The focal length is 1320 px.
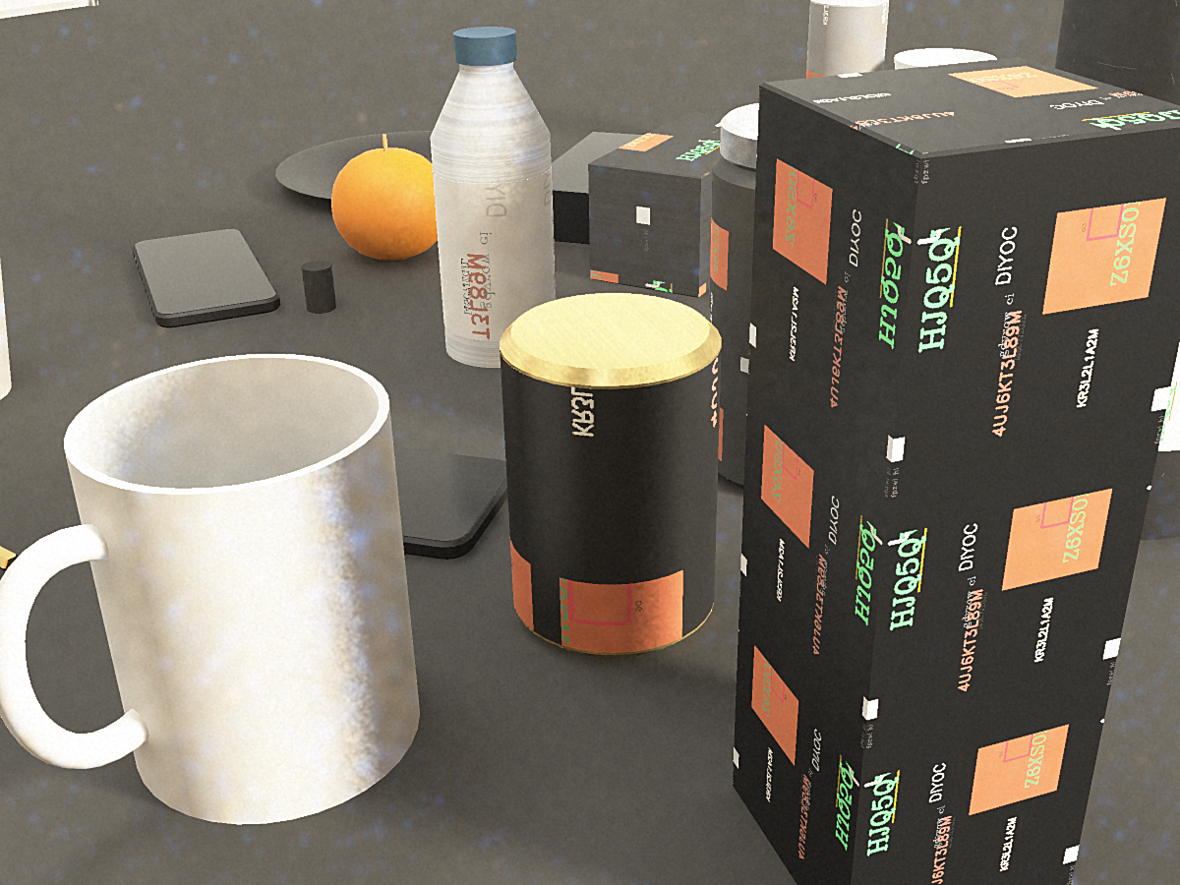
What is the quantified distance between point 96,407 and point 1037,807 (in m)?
0.285

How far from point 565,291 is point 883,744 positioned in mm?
501

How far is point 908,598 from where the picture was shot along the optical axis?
29.4 centimetres

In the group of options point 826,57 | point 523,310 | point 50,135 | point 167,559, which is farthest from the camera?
point 50,135

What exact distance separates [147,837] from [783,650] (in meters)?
0.195

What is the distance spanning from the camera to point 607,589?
1.451 feet

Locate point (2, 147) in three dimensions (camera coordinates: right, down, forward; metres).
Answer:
(-0.493, -0.247, 1.107)

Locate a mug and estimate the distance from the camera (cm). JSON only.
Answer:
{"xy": [234, 587], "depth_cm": 35.3}

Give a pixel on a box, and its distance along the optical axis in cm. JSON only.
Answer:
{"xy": [656, 207], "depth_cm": 75.4}

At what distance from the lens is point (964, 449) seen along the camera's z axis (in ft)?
0.922

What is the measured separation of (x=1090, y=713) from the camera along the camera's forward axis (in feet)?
1.092

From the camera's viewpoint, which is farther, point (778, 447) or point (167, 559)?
point (167, 559)

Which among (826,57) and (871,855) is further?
(826,57)

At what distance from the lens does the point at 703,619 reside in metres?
0.469

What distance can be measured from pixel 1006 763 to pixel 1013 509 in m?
0.076

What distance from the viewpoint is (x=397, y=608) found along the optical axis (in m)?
0.398

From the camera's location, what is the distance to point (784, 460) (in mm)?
326

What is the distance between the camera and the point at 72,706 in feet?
1.449

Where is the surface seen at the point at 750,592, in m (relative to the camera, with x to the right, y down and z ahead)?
(0.044, 0.041, 0.361)
